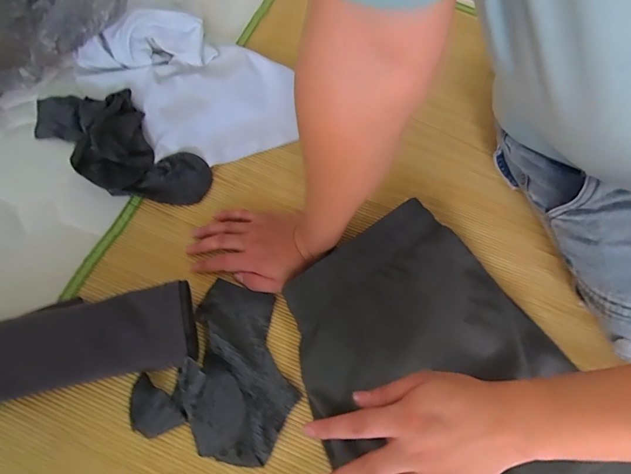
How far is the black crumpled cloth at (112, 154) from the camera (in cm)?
48.0
